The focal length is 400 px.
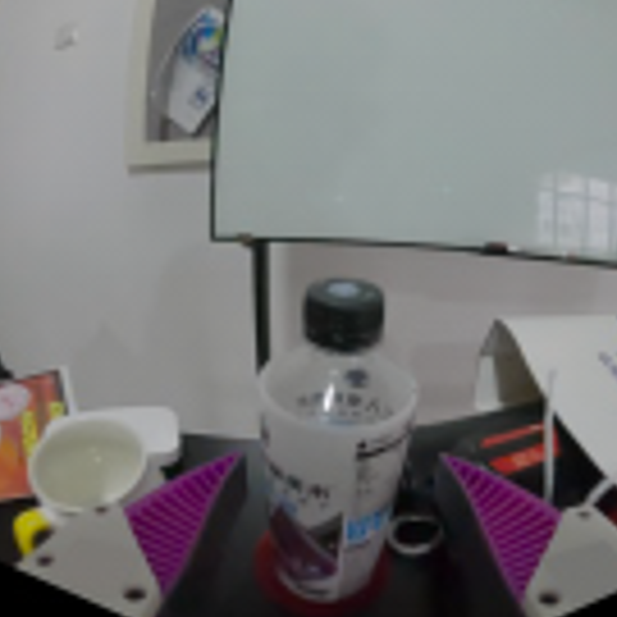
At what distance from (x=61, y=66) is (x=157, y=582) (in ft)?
4.226

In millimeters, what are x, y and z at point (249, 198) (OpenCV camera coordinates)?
(-85, -153, 542)

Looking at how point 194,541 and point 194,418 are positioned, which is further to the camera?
point 194,418

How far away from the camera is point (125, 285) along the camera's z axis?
1.074m

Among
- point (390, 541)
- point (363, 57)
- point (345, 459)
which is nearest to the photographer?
point (345, 459)

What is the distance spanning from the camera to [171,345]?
44.72 inches

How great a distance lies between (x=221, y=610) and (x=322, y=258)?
886mm

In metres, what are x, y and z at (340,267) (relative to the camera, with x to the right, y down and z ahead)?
(0.081, -0.106, 1.020)

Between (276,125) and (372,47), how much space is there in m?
0.179

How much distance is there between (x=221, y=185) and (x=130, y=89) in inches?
24.24

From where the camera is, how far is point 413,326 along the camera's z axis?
3.522ft

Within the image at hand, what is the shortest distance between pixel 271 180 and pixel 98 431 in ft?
1.352

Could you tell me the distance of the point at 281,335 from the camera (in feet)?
3.632

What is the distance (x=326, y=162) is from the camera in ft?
1.715

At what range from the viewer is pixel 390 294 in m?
1.041

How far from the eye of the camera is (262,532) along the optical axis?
0.248 metres

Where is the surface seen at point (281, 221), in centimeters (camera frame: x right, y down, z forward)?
(-3.9, -12.1, 54.9)

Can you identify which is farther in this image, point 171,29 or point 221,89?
point 171,29

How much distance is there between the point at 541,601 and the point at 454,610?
0.177 meters

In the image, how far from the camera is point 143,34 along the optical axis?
2.584 ft

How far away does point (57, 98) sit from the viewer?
0.864 meters

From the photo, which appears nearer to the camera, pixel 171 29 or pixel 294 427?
pixel 294 427

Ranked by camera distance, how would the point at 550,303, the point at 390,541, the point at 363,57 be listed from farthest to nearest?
the point at 550,303, the point at 363,57, the point at 390,541
